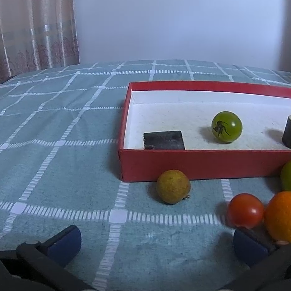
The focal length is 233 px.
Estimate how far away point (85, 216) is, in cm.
16.7
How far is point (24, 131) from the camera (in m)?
0.281
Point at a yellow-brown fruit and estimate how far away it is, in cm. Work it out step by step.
Location: (173, 186)
Opposite edges: (157, 195), (187, 177)
Apparent span = sqrt((187 - 157)^2 + (195 - 177)^2) = 35 px
Physical span: about 2.6 cm
Depth = focal length * physical span / apparent span = 233 * 2.6 / 35 = 17.3 cm
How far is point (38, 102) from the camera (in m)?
0.369
